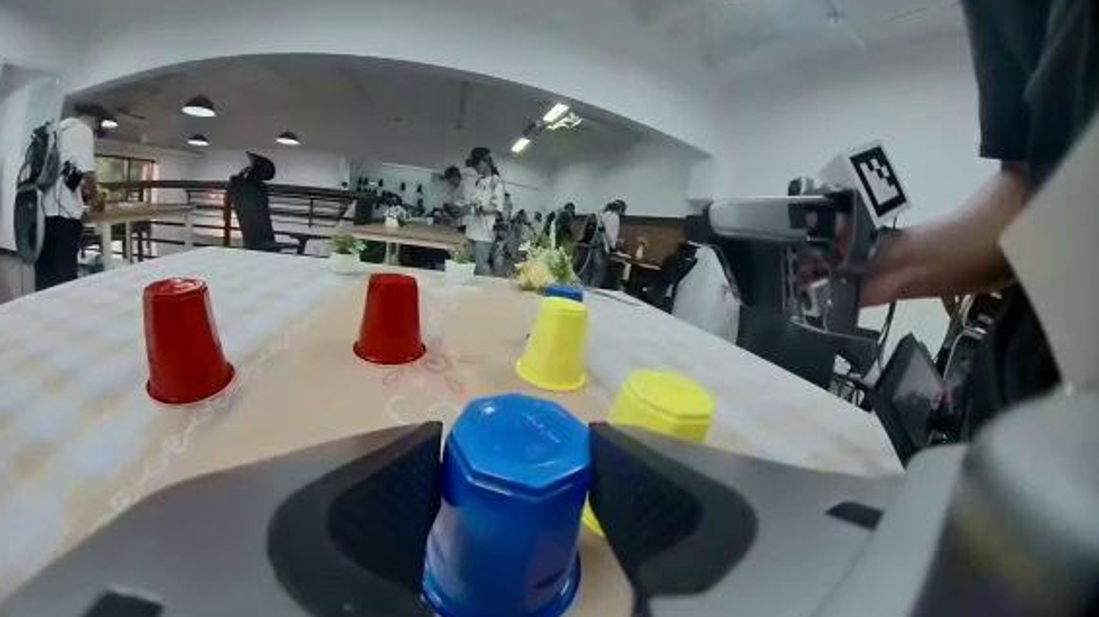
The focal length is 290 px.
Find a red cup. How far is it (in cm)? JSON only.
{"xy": [393, 305], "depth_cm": 26.1}
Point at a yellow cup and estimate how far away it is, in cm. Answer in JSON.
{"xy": [552, 365], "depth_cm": 27.2}
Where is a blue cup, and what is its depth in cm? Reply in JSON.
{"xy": [517, 468], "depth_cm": 7.5}
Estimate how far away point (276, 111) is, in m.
4.52
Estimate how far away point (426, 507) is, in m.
0.07
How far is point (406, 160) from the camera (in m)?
5.28
